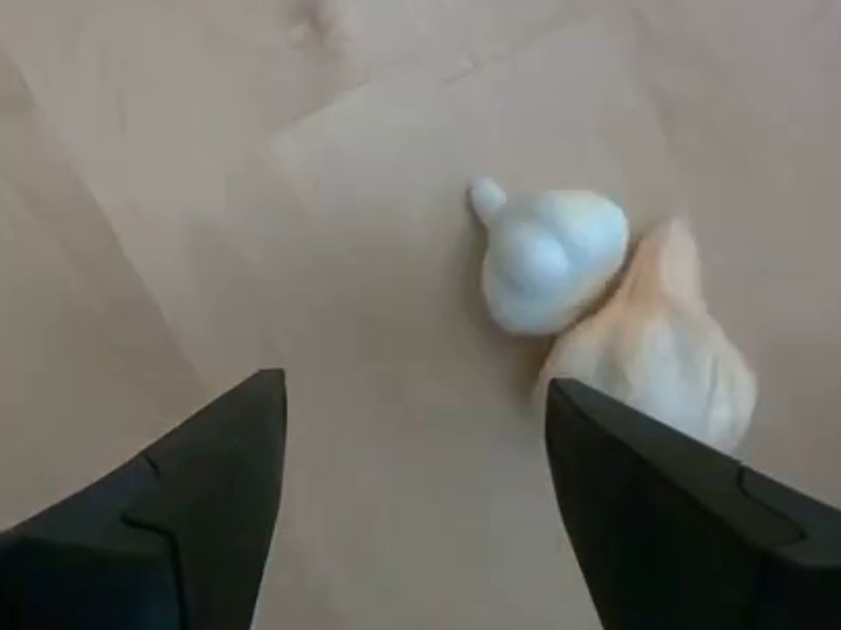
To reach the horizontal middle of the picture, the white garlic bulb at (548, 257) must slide left.
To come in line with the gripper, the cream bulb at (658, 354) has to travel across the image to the left.
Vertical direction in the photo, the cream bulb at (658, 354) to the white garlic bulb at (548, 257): up.
